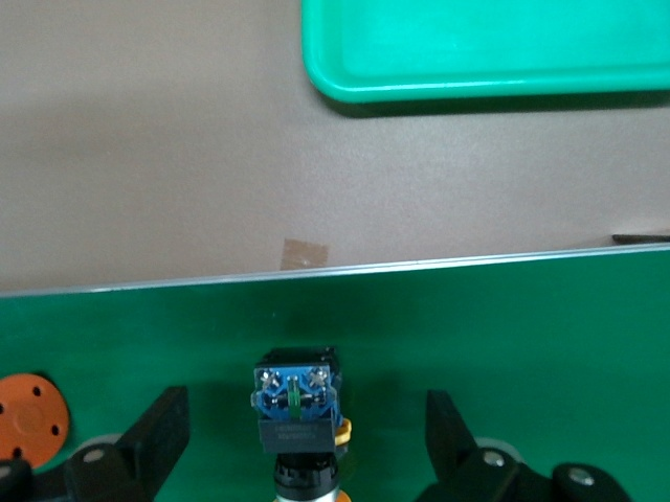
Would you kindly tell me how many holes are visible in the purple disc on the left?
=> The disc is orange, not purple.
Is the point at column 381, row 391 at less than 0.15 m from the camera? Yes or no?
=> no
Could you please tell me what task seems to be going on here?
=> Possibly picking up an electrical component
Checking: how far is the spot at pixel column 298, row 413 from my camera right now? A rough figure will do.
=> 0.16 m
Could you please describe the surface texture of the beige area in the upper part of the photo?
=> Mostly smooth and plain, with fine speckling
